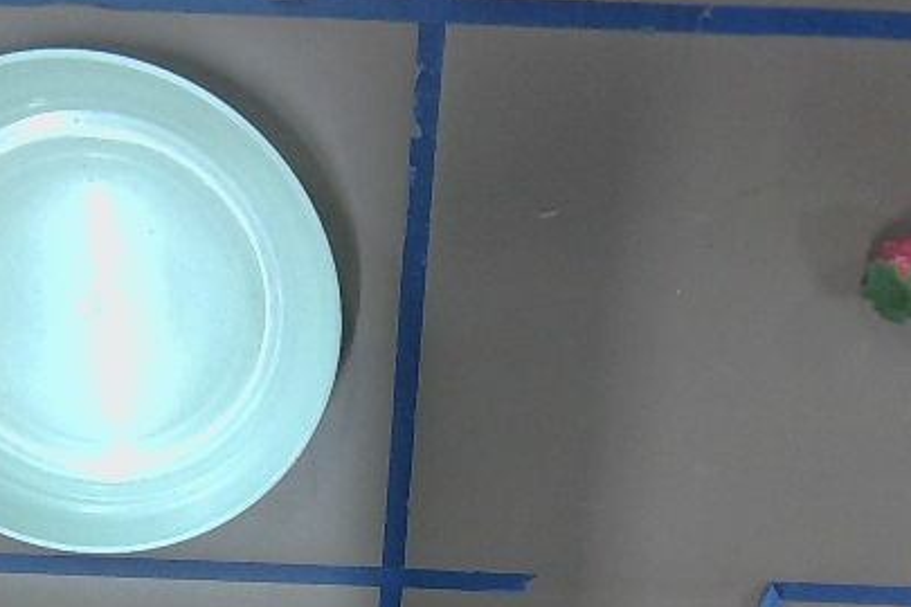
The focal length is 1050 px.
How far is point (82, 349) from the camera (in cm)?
42.6
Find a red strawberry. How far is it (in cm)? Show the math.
Pixel: (909, 282)
Endpoints: (909, 237), (909, 318)
Span in the image = 318 - 237 = 81 px
Physical span ≈ 3.0 cm
Distance from the camera = focal length * physical span / span in the image = 1050 * 3.0 / 81 = 38.9 cm
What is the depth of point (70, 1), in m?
0.384
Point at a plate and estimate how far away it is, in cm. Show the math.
Pixel: (84, 311)
Endpoints: (83, 50), (83, 549)
Span in the image = 549 - 50 = 499 px
Physical span ≈ 19.6 cm
Distance from the camera = focal length * physical span / span in the image = 1050 * 19.6 / 499 = 41.2 cm
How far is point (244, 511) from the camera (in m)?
0.458
